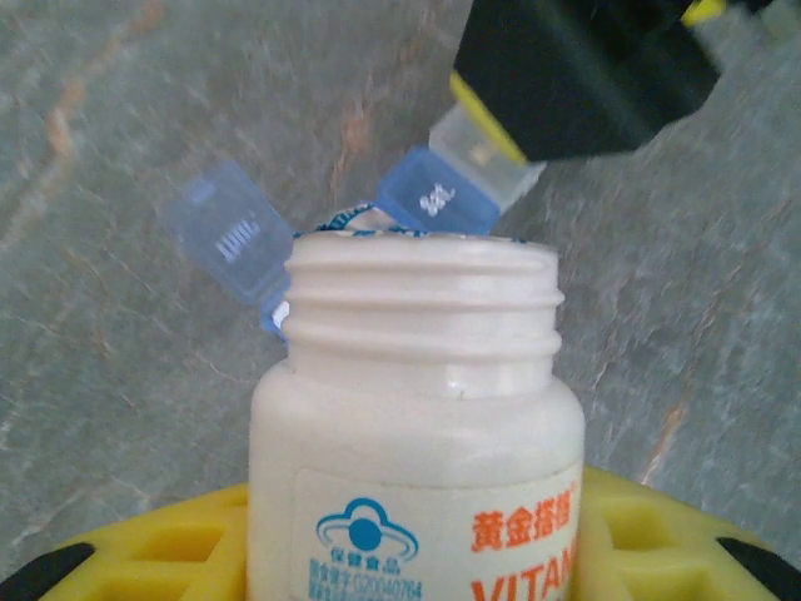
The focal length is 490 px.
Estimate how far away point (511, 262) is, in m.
0.056
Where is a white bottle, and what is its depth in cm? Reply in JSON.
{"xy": [418, 432], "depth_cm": 5.2}
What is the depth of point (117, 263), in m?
0.179
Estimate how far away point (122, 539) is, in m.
0.066
